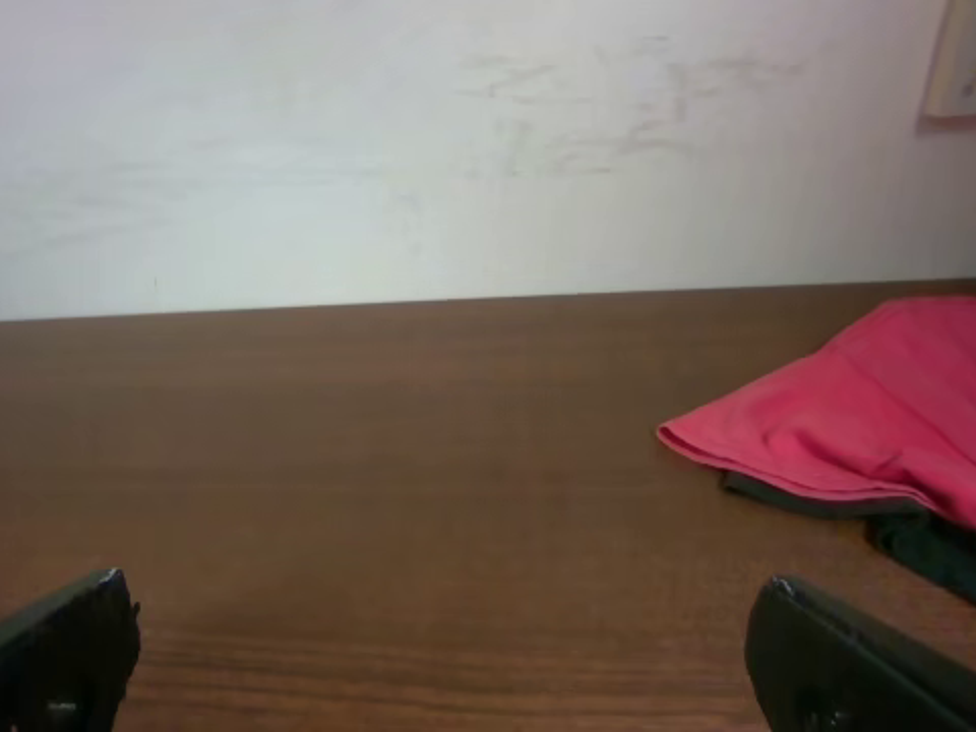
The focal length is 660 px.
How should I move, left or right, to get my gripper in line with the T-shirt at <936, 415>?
Right.
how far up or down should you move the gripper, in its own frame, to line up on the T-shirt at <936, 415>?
Down: 11.0 cm.
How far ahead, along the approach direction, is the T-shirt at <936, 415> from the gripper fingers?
25.6 cm.
